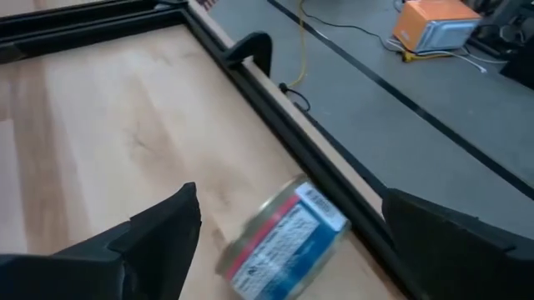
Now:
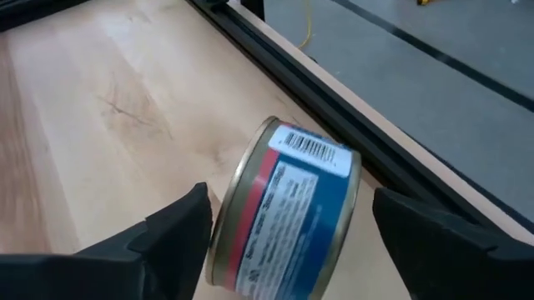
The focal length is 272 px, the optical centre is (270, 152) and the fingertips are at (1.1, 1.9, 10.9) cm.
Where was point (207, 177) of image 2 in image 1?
[212, 212]
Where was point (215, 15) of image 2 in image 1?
[231, 71]
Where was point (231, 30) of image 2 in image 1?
[243, 85]
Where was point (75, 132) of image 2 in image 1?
[101, 158]
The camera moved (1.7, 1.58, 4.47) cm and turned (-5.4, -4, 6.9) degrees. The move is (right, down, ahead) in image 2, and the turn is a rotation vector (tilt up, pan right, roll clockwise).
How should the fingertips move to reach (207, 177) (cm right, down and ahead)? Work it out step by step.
In image 1: (212, 212)
Lens distortion: small
Without the rotation = (212, 212) rotated by (5.4, 4, -6.9) degrees = (238, 190)
Shift in x = 238 − 207 = 31 px
Pixels from centre = 238 − 270 = -32 px
Depth = (focal length × move right − pixels from centre × move ahead) ÷ shift = (272 × 1.7 − (-32) × 4.47) ÷ 31 = (462.4 − (-143.04)) ÷ 31 = 605.44 ÷ 31 = 19.5 cm
Right of the camera = (x − centre x) × depth ÷ focal length = (207 − 270) × 19.5 ÷ 272 = -4.5 cm
Down from the camera = (y − centre y) × depth ÷ focal length = (177 − 152) × 19.5 ÷ 272 = 1.8 cm
From the fingertips = (right, down, depth) − fingertips = (-4.5, 1.8, 19.5) − (1.1, 1.9, 10.9) = (-5.6, -0.1, 8.6) cm
Between the fingers? no
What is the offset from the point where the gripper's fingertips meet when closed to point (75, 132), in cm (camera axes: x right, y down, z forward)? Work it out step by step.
In image 1: (101, 158)
Lens distortion: small
Without the rotation = (101, 158) rotated by (5.4, 4, -6.9) degrees = (127, 151)
Shift in x = 127 − 75 = 52 px
Pixels from centre = 127 − 270 = -143 px
Depth = (focal length × move right − pixels from centre × move ahead) ÷ shift = (272 × 1.7 − (-143) × 4.47) ÷ 52 = (462.4 − (-639.21)) ÷ 52 = 1101.61 ÷ 52 = 21.2 cm
Right of the camera ≈ -15.5 cm
Down from the camera ≈ -1.6 cm
From the fingertips = (right, down, depth) − fingertips = (-15.5, -1.6, 21.2) − (1.1, 1.9, 10.9) = (-16.6, -3.5, 10.3) cm
Between the fingers? no
